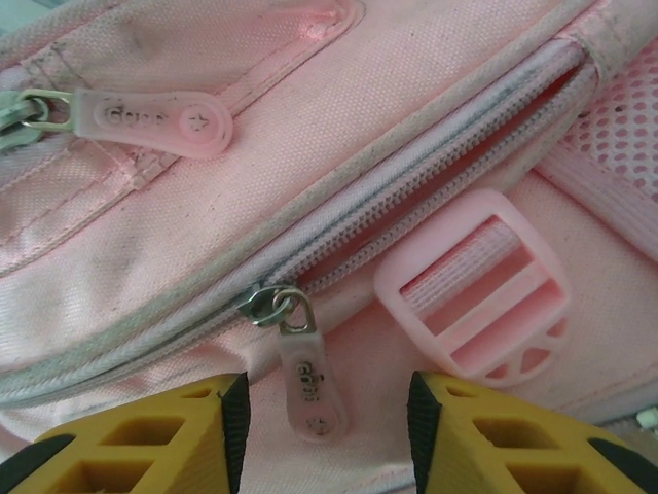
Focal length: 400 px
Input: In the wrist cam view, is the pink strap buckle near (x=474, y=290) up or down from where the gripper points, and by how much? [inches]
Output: 1.1 inches up
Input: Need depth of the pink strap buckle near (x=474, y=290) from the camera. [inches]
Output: approximately 3.4 inches
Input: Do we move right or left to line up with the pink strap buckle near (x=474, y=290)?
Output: right
